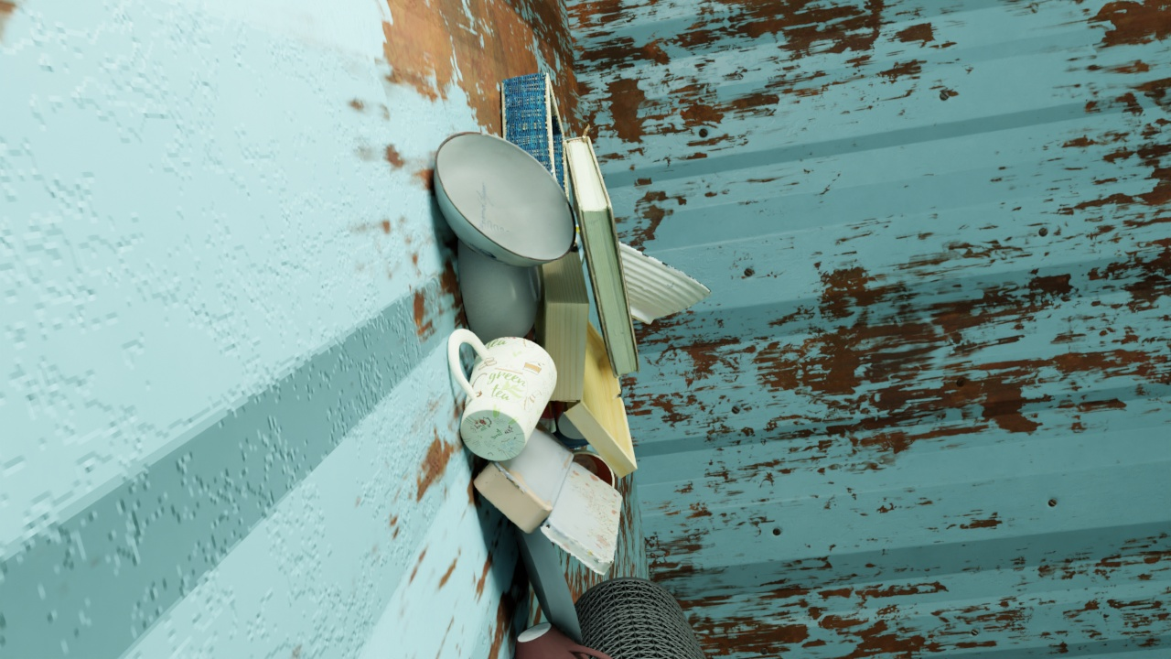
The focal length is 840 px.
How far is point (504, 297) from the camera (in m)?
0.834
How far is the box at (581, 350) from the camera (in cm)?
99.4
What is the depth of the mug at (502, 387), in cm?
76.0
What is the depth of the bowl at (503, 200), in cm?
78.5
